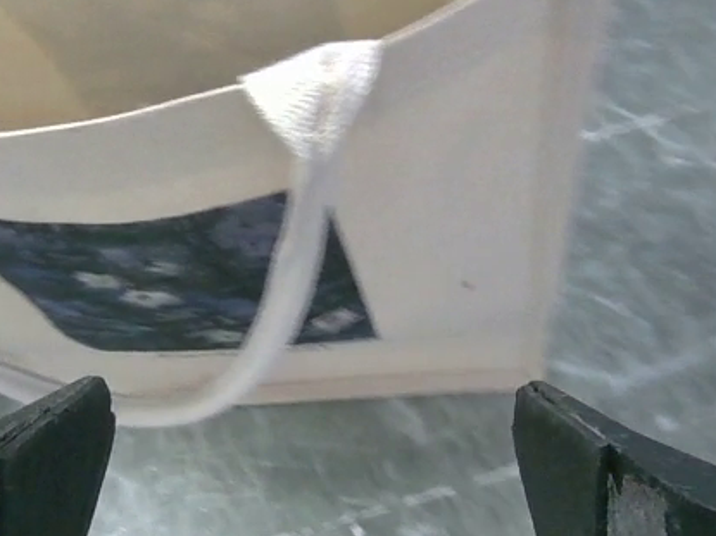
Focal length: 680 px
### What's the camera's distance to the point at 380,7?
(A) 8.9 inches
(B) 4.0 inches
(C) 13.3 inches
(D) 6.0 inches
(C) 13.3 inches

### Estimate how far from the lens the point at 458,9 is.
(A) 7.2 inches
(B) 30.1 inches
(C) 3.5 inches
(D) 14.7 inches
(A) 7.2 inches

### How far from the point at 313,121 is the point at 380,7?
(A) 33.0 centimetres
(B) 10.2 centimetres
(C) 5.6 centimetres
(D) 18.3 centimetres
(D) 18.3 centimetres

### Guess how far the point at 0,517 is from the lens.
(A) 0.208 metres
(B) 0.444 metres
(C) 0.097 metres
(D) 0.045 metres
(C) 0.097 metres

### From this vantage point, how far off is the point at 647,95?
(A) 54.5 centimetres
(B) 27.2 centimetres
(A) 54.5 centimetres

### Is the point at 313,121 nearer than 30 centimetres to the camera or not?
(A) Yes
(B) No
(A) Yes

